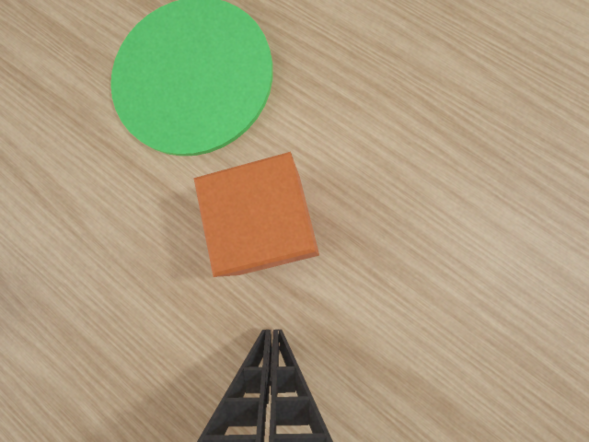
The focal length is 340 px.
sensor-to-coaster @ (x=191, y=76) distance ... 19 centimeters
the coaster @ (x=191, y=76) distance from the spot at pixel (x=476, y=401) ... 21 centimeters
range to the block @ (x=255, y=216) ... 14 centimeters
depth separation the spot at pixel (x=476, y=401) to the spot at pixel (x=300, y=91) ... 3 centimeters
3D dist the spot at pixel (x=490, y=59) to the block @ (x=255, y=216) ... 15 centimeters
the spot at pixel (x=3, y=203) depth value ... 20 centimeters
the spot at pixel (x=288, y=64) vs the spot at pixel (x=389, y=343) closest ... the spot at pixel (x=389, y=343)
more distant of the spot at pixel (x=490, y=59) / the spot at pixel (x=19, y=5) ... the spot at pixel (x=19, y=5)
